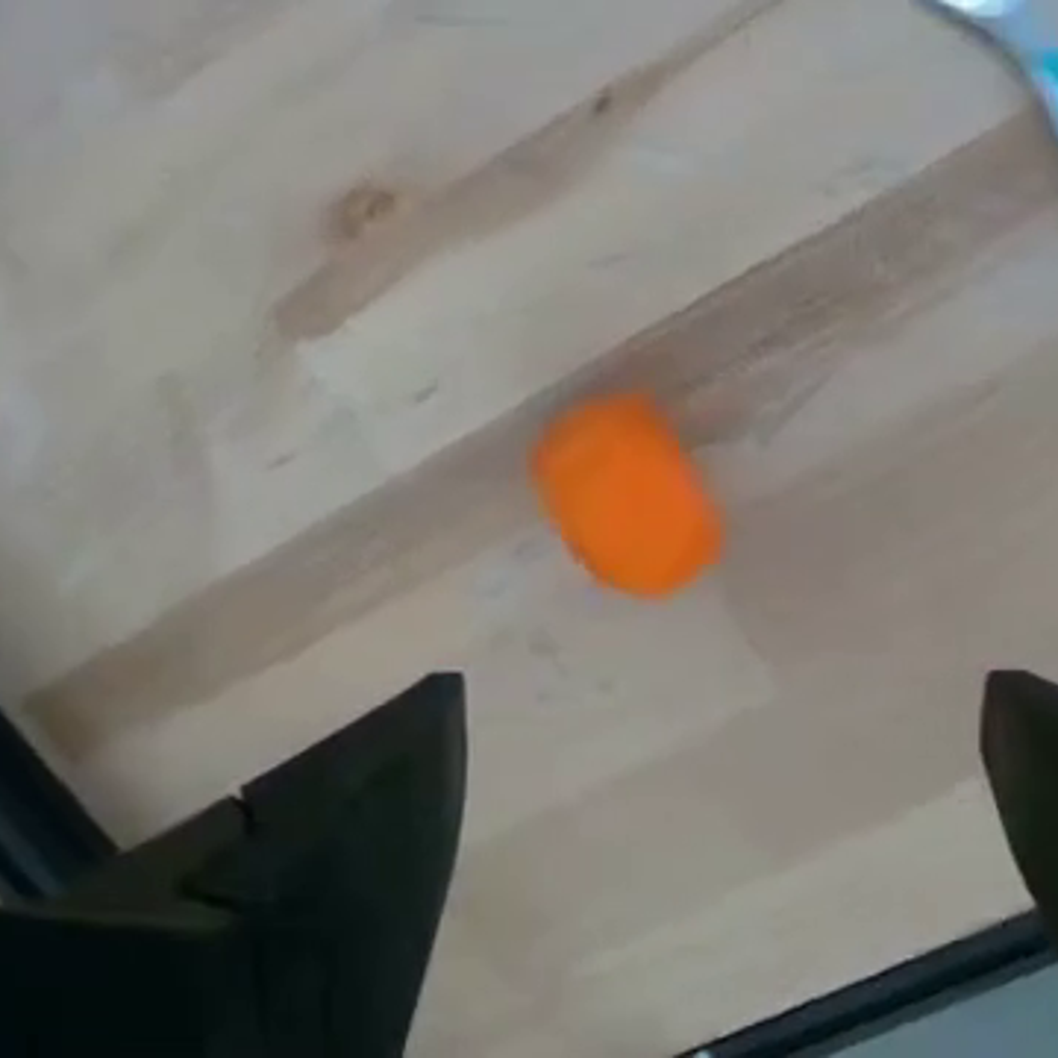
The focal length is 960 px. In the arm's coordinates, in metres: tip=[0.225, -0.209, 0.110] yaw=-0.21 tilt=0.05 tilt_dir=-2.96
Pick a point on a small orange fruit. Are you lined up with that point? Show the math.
Small orange fruit: pixel (630, 504)
Spot straight below the gripper: (706, 473)
Gap right in the image: about -0.015 m
Gap up in the image: about -0.005 m
Image right, in the arm's axes = (cos(yaw), sin(yaw)) = (cos(-0.21), sin(-0.21)) = (0.978, -0.208)
Image up, in the arm's axes = (-sin(yaw), cos(yaw)) = (0.208, 0.978)
Move = gap right * image right + gap up * image up = -0.015 * (0.978, -0.208) + (-0.005) * (0.208, 0.978) = (-0.016, -0.002) m
Goal = tip + move = (0.225, -0.209) + (-0.016, -0.002) = (0.209, -0.211) m
Distance to move = sqrt((-0.016)^2 + (-0.002)^2) = 0.016 m
Lined up (within 0.02 m)? 0.016 < 0.02, so yes
